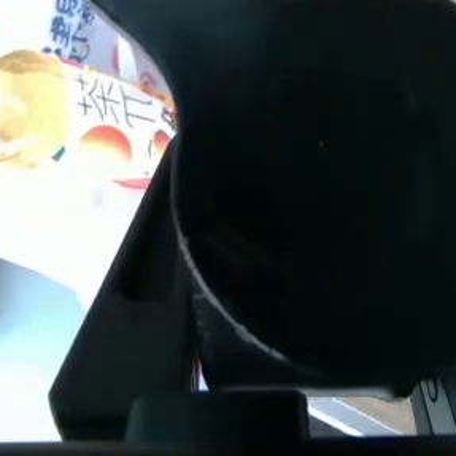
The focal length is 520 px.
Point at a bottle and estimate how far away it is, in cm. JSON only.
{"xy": [42, 113], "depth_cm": 26.8}
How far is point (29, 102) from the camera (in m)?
0.265
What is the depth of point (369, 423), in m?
0.284
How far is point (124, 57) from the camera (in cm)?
40.4
